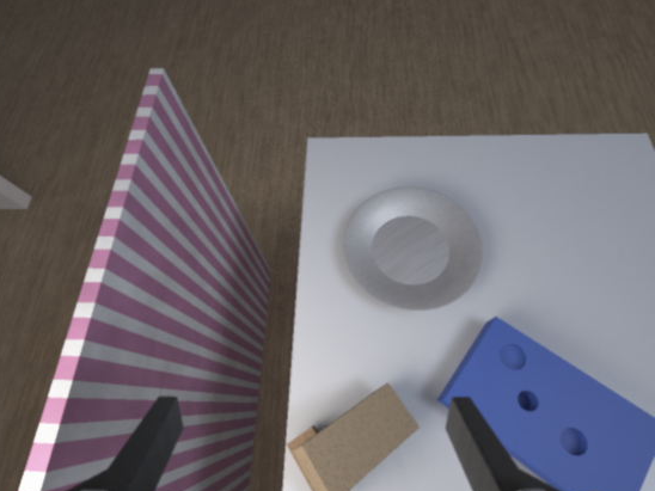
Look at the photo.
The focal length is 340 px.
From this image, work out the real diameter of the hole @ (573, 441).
28 mm.

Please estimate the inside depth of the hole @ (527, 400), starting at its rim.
18 mm.

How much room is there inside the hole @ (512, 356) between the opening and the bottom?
6 mm.

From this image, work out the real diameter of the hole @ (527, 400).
23 mm.

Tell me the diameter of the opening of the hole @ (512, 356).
31 mm.

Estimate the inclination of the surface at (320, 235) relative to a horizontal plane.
0 degrees.

